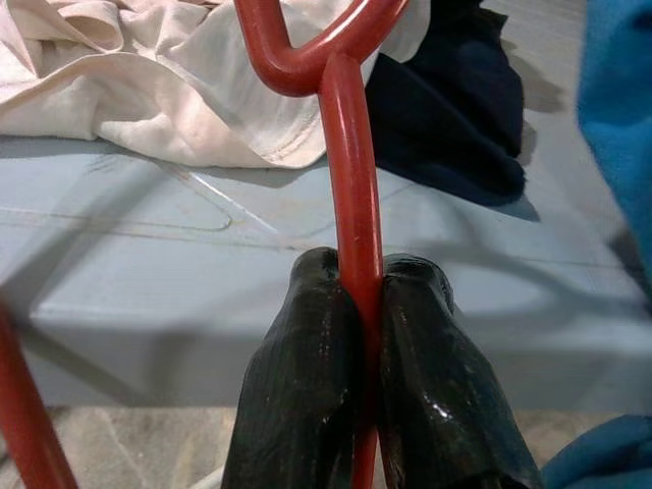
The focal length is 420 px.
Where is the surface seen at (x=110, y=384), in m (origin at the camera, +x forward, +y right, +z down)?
(0.133, -0.071, 0.045)

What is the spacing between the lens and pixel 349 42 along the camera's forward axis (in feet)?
0.260

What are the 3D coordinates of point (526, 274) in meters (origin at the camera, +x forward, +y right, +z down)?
(0.159, 0.077, 0.011)

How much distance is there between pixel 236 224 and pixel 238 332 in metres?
0.047

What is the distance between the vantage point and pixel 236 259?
14.2 centimetres

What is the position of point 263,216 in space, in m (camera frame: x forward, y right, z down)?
(0.161, -0.026, -0.011)

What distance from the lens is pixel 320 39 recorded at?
0.262 feet

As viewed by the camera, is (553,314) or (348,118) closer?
(348,118)

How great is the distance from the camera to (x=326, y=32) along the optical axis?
8.0cm

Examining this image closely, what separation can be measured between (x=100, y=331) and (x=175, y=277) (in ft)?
0.086

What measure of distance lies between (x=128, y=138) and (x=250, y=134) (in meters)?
0.052

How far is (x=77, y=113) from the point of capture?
0.546ft

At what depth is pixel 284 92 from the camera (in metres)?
0.088

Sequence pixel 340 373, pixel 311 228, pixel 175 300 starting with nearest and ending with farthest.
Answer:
pixel 340 373, pixel 175 300, pixel 311 228

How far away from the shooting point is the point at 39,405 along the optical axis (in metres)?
0.116

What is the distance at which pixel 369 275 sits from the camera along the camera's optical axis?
7.7 centimetres

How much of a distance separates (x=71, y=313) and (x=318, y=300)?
8.6 cm

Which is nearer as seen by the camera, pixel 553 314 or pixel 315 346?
pixel 315 346

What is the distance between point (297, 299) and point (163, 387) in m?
0.088

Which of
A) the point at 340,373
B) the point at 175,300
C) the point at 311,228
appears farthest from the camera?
the point at 311,228

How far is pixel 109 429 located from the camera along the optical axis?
758 mm

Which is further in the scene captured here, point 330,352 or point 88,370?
point 88,370

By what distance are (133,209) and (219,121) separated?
0.158ft
